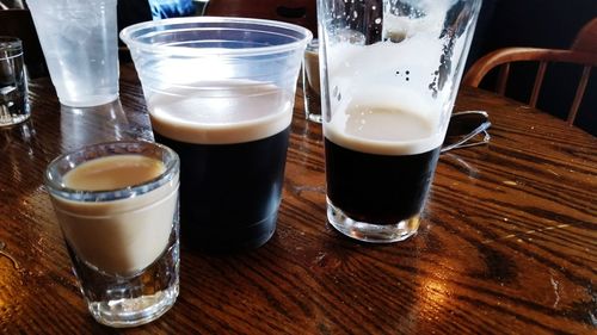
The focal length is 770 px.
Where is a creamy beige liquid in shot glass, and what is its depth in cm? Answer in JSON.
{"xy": [121, 218], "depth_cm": 28.4}
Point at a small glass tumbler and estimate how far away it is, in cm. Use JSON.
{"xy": [119, 228], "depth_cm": 28.6}
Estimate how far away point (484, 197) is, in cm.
40.0
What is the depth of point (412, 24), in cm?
35.6
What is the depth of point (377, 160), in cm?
34.1
